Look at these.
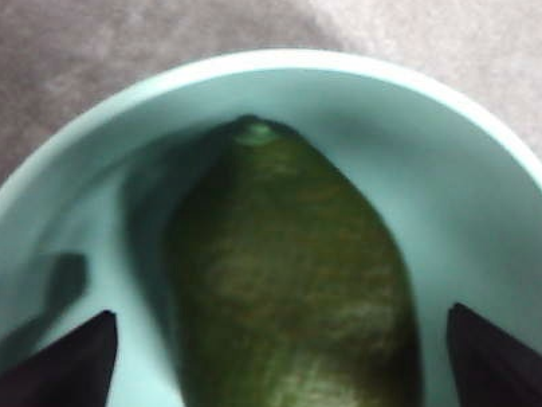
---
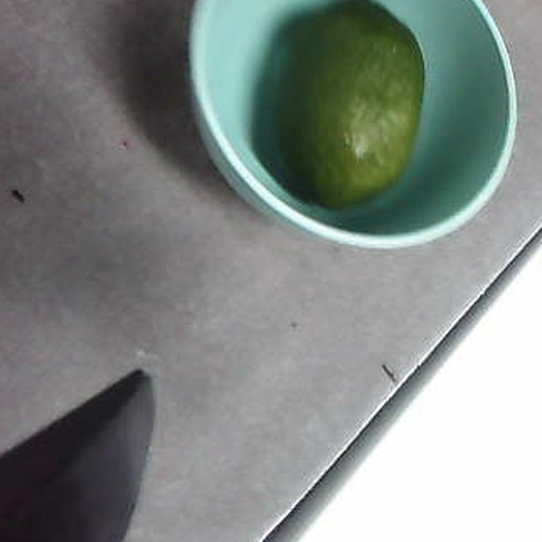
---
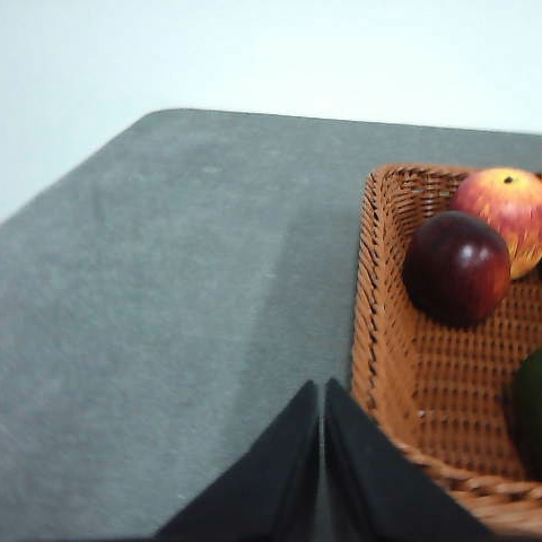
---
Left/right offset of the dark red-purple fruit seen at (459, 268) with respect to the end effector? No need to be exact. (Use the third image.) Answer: 8 centimetres right
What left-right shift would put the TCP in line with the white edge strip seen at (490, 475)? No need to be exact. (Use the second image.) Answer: 5 centimetres right
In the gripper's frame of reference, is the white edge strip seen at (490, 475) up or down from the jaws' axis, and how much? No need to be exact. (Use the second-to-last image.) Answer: 15 centimetres down
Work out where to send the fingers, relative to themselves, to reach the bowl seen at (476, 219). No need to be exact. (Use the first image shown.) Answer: 4 centimetres right, 2 centimetres up and 2 centimetres forward
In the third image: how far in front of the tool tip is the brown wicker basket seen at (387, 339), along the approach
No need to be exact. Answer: ~10 centimetres
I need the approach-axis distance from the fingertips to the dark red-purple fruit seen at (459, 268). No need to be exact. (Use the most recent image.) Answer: ~17 centimetres
